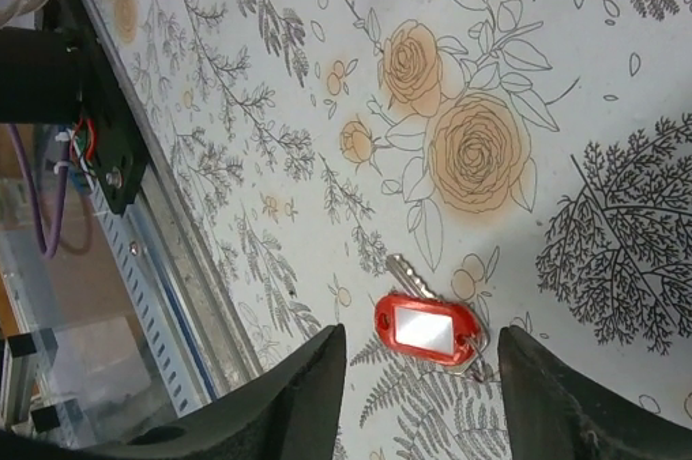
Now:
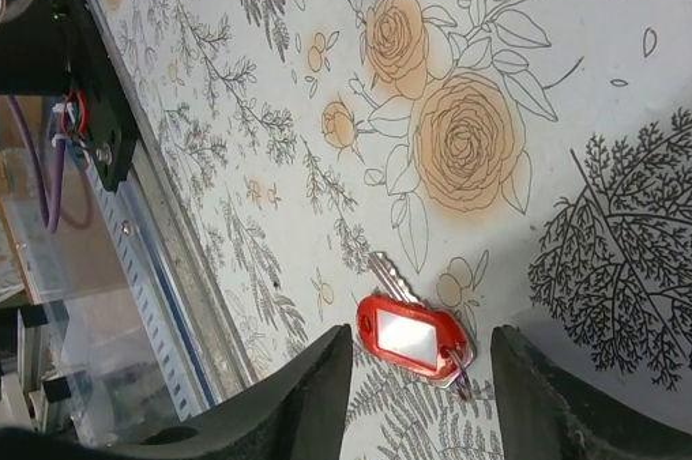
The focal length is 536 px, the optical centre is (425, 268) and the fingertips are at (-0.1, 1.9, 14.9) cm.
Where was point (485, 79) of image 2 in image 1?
[494, 98]
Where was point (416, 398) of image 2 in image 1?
[432, 387]
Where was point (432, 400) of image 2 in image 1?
[448, 387]
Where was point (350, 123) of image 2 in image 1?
[368, 139]
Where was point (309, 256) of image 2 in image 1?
[326, 263]
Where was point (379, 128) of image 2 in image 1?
[396, 143]
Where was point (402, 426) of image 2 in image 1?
[418, 415]
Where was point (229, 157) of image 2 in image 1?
[245, 175]
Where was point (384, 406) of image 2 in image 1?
[401, 398]
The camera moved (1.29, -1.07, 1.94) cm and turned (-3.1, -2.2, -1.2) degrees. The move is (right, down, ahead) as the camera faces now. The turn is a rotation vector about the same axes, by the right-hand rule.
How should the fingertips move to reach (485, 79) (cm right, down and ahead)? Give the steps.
Same point in image 1: (494, 98)
Lens distortion: small
With the camera's turn undone = (494, 98) rotated by (3.1, 2.2, 1.2) degrees = (521, 66)
Parallax in x = 521 − 485 = 36 px
Pixels from centre = 521 − 425 = 96 px
Depth = (focal length × move right − pixels from centre × move ahead) / parallax = (536 × 1.29 − 96 × 1.94) / 36 = (691.44 − 186.24) / 36 = 505.2 / 36 = 14.0 cm
Right of the camera = (x − centre x) × depth / focal length = (485 − 425) × 14.0 / 536 = 1.6 cm
Down from the camera = (y − centre y) × depth / focal length = (79 − 268) × 14.0 / 536 = -4.9 cm
From the fingertips = (right, down, depth) − fingertips = (1.6, -4.9, 14.0) − (-0.1, 1.9, 14.9) = (1.7, -6.8, -0.9) cm
Is that point where the fingertips would close? no
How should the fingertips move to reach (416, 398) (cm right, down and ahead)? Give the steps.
Same point in image 1: (432, 387)
Lens distortion: small
With the camera's turn undone = (432, 387) rotated by (3.1, 2.2, 1.2) degrees = (450, 357)
Parallax in y = 357 − 398 = -41 px
Pixels from centre = 357 − 268 = 89 px
Depth = (focal length × move down − pixels from centre × move ahead) / parallax = (536 × (-1.07) − 89 × 1.94) / (-41) = (-573.52 − 172.66) / (-41) = -746.18 / (-41) = 18.2 cm
Right of the camera = (x − centre x) × depth / focal length = (416 − 425) × 18.2 / 536 = -0.3 cm
Down from the camera = (y − centre y) × depth / focal length = (398 − 268) × 18.2 / 536 = 4.4 cm
From the fingertips = (right, down, depth) − fingertips = (-0.3, 4.4, 18.2) − (-0.1, 1.9, 14.9) = (-0.2, 2.5, 3.3) cm
Is that point where the fingertips would close? no
